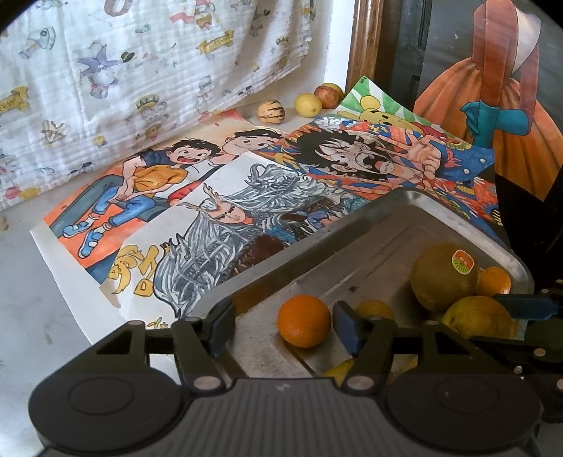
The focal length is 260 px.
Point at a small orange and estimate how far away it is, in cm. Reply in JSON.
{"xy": [303, 318], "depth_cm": 14.9}
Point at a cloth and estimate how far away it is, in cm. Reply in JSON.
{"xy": [100, 81], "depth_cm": 20.3}
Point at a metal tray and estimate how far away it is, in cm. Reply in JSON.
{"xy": [360, 257], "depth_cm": 22.1}
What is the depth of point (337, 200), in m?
0.28
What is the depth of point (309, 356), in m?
0.16
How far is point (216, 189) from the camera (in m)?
0.28
